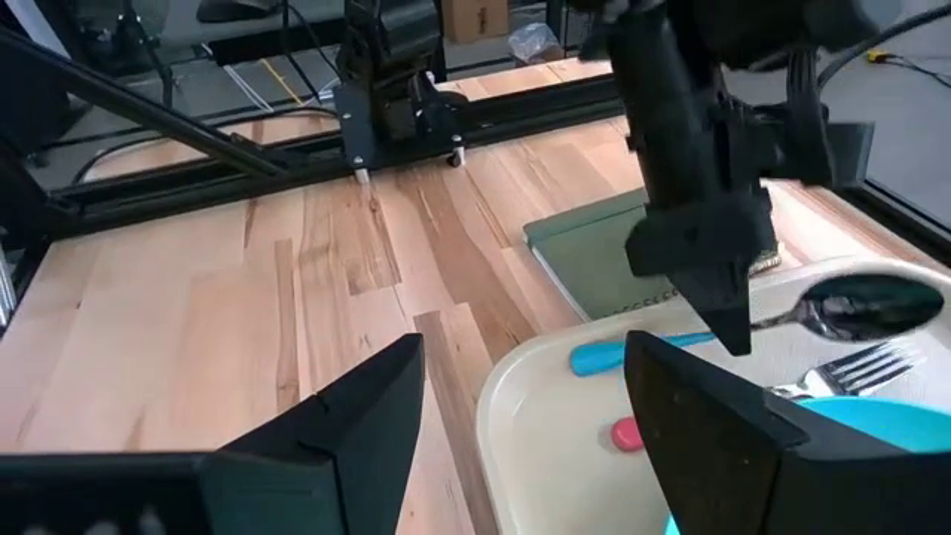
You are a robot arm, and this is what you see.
Query: Would you say the slim spoon at 865,309 is left or right of the gripper?
Result: To center on the slim spoon at 865,309, the arm must translate right.
Query: i need the depth for the slim spoon at 865,309
Result: Along the camera's viewing axis, the slim spoon at 865,309 is 319 mm out.
